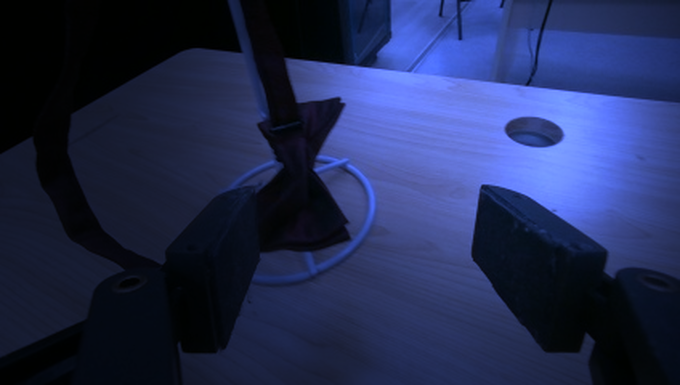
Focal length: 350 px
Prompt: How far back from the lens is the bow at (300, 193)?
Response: 14.8 cm

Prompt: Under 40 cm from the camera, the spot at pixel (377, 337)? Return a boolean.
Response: True

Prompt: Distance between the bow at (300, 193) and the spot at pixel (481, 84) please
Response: 33.1 cm

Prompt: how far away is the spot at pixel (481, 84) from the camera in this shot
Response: 39.7 cm

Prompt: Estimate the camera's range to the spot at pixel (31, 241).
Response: 30.1 cm

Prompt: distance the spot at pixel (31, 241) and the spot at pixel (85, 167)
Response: 10.0 cm

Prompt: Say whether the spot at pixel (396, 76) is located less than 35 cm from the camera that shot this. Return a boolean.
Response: False

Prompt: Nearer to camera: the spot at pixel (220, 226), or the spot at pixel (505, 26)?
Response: The spot at pixel (220, 226)

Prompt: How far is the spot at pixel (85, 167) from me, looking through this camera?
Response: 37.3 cm

